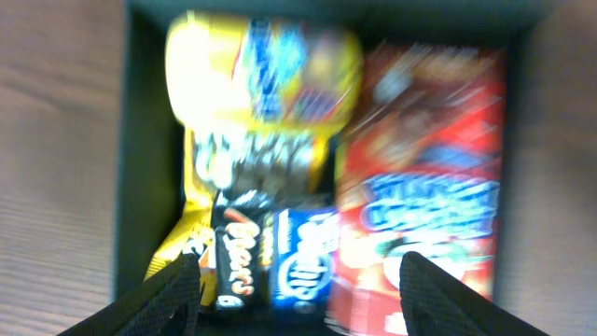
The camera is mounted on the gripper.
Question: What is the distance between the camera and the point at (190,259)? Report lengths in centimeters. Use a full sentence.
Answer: The point at (190,259) sits 9.1 centimeters from the camera.

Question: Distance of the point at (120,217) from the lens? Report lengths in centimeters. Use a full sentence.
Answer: The camera is separated from the point at (120,217) by 14.9 centimeters.

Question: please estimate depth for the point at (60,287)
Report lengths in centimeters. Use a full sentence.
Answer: The camera sees the point at (60,287) at a depth of 23.5 centimeters.

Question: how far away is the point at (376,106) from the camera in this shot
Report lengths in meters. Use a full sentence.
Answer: The distance between the lens and the point at (376,106) is 0.148 meters.

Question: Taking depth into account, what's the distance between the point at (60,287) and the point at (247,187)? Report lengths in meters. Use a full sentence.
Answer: The real-world distance between the point at (60,287) and the point at (247,187) is approximately 0.180 meters.

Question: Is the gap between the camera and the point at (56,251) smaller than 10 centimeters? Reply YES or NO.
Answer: NO

